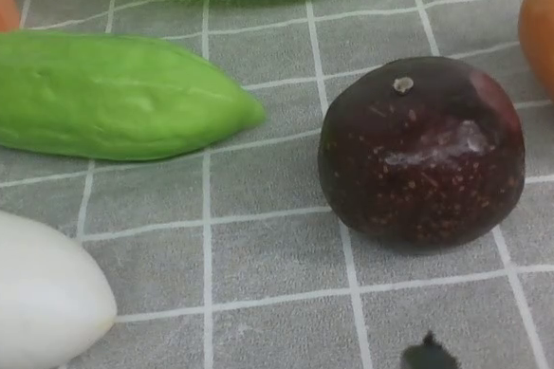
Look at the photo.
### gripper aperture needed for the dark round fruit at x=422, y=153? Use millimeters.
approximately 62 millimeters

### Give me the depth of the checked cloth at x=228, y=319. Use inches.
approximately 10.9 inches

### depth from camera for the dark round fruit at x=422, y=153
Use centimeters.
approximately 25.3 centimeters

